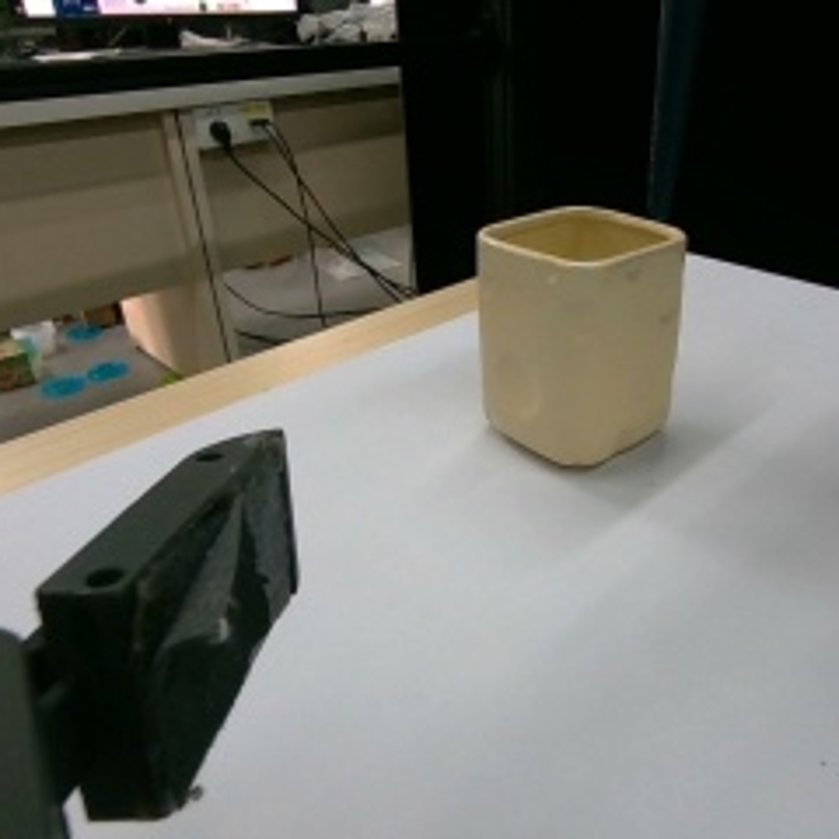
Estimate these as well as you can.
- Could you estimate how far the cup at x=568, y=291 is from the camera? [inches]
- About 13.2 in.
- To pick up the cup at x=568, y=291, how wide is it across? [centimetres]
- About 9.7 cm.
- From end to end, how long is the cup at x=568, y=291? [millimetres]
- About 137 mm.
